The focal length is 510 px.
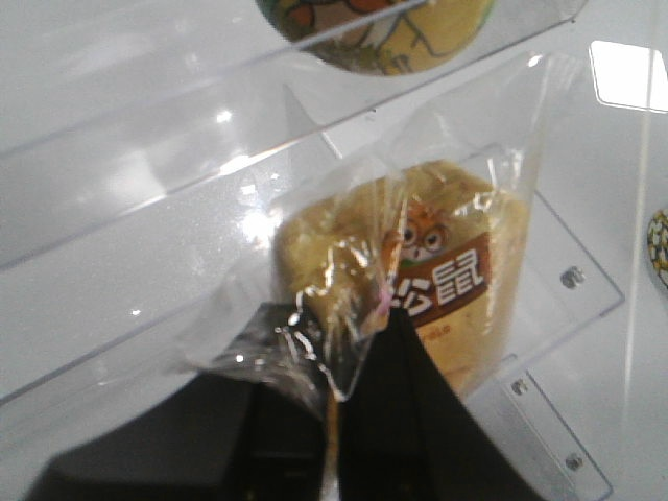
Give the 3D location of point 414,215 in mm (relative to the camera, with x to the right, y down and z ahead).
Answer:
(21, -3, 134)

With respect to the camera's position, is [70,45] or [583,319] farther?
[70,45]

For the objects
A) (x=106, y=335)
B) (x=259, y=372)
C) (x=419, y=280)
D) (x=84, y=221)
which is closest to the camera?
(x=259, y=372)

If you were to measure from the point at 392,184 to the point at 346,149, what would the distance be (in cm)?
22.3

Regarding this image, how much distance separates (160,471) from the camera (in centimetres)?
6.3

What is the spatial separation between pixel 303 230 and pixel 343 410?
0.043 m

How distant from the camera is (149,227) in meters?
0.311

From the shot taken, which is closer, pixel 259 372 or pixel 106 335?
pixel 259 372

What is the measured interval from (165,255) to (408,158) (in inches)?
6.85

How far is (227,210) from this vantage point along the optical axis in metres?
0.322

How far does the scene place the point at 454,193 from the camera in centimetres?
14.4

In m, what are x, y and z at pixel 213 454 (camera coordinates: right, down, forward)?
(-0.016, 0.029, 0.066)

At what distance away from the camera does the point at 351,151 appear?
356mm

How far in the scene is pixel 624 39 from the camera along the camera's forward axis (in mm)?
445

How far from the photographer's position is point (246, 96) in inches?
14.27

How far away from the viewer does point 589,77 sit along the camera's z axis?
1.374 feet

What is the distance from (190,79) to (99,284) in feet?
0.512

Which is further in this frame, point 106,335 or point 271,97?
point 271,97

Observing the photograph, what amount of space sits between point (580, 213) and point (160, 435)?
0.351 metres

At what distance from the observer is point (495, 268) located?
0.481ft

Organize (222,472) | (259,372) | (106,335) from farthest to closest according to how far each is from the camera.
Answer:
(106,335)
(259,372)
(222,472)

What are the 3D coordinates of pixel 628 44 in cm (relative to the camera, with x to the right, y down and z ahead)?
(25.2, -15.7, 44.3)

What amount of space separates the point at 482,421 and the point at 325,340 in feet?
0.752
